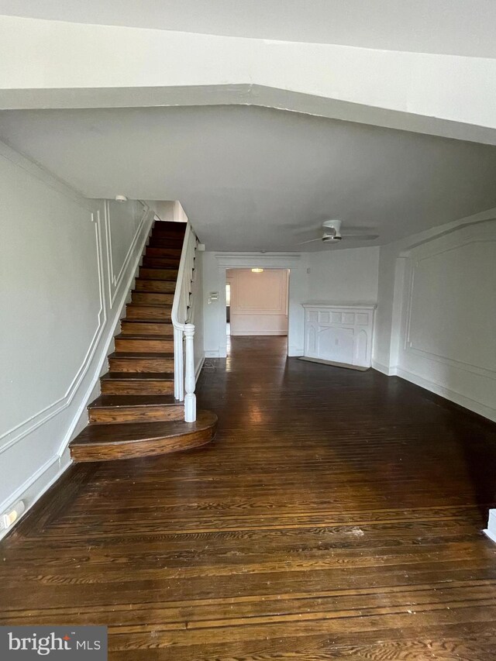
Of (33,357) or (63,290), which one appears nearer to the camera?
(33,357)

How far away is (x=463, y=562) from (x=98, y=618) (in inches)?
71.1

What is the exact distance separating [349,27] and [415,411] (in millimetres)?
3690

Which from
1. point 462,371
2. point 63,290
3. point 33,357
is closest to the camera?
point 33,357

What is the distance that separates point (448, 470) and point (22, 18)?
351 centimetres

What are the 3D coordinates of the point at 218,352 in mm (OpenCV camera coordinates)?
(-657, 478, 6137)

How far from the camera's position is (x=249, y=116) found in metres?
1.41

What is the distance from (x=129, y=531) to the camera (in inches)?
64.6

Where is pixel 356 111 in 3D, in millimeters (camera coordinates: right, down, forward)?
(425, -859, 1096)

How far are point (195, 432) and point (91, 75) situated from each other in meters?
2.42

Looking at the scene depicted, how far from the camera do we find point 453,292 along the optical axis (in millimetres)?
3754

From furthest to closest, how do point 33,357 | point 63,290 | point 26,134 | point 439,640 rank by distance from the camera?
point 63,290 → point 33,357 → point 26,134 → point 439,640

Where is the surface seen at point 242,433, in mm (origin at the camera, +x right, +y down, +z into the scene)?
(-59, 1054, 2850)

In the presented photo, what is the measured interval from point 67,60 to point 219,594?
2.26 m

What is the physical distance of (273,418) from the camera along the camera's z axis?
323 cm

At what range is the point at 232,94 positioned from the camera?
1078 millimetres

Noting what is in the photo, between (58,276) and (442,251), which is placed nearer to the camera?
(58,276)

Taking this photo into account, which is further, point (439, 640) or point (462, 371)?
point (462, 371)

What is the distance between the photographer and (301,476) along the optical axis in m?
2.18

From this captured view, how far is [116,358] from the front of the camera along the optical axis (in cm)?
307

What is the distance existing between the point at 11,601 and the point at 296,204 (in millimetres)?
3248

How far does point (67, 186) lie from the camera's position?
2.19 m

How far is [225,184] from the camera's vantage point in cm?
226
